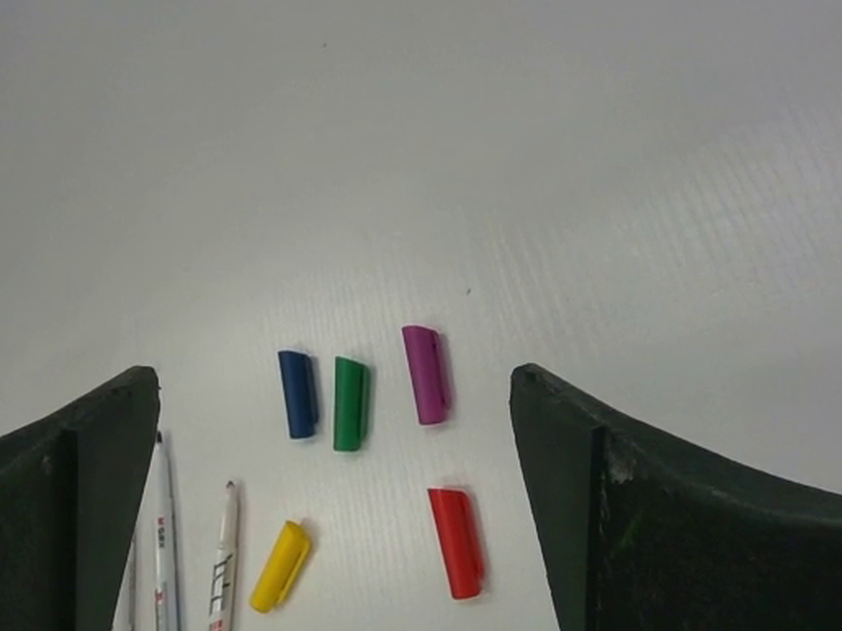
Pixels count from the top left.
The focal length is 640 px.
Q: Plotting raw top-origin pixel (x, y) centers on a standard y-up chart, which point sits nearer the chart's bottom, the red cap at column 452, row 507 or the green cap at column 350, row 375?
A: The green cap.
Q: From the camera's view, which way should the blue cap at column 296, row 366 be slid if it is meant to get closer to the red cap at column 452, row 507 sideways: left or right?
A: Right.
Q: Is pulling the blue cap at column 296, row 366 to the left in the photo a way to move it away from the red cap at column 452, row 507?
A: Yes.
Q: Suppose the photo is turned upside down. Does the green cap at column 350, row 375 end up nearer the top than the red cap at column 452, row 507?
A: No.
